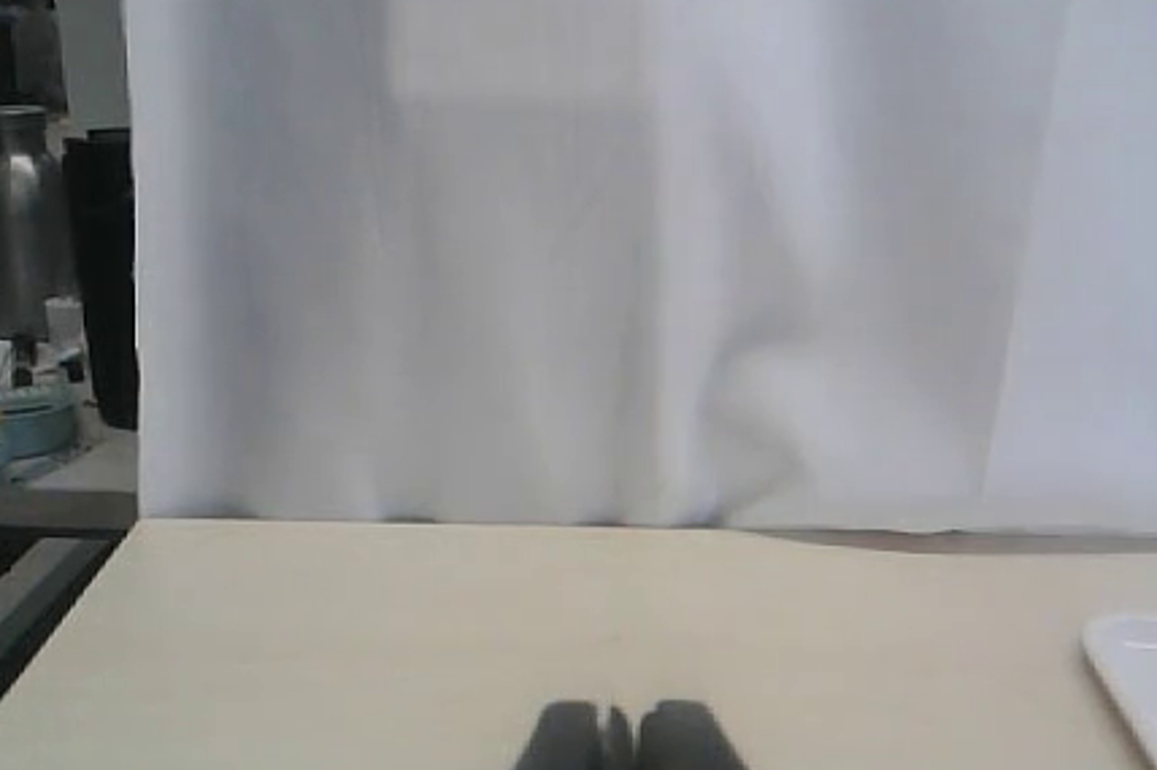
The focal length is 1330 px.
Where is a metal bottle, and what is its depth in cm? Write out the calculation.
Position in the image: (14, 187)
Endpoints: (4, 105), (37, 335)
Size in the image = sqrt((37 - 4)^2 + (335 - 105)^2) = 232 px
Real size: about 18.0 cm
Distance = focal length * real size / size in the image = 1330 * 18.0 / 232 = 103.2 cm
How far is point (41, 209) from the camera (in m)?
1.029
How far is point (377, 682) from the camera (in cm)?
58.2
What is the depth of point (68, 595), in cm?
120.1
